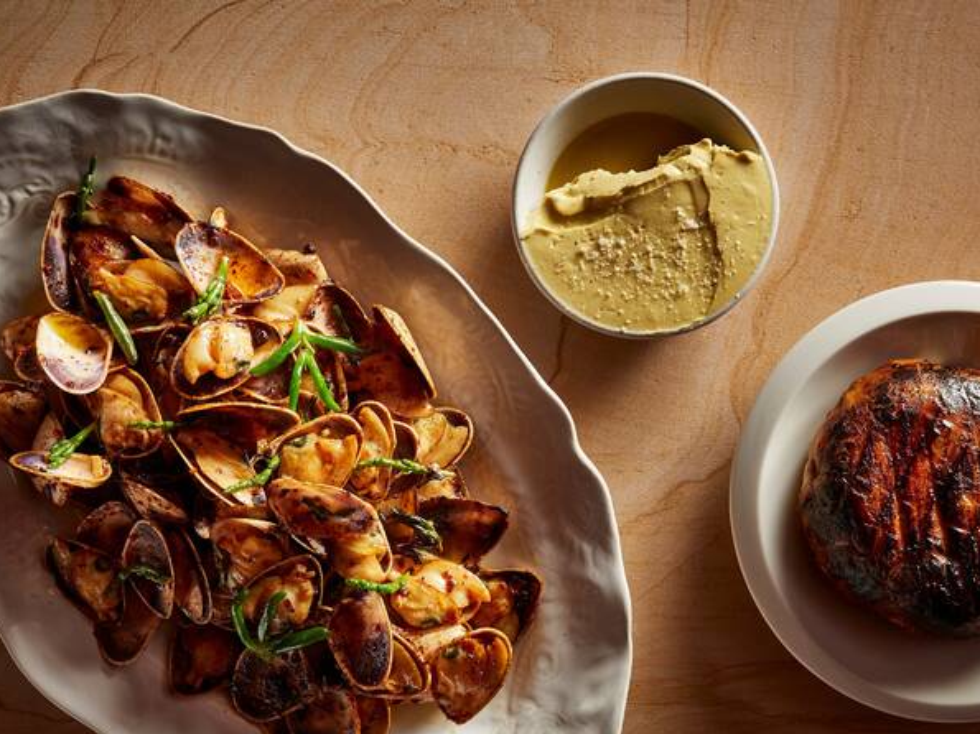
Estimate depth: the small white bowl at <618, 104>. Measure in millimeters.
I'd say 576 mm.

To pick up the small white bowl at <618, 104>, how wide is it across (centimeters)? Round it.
I'd put it at 10 cm.

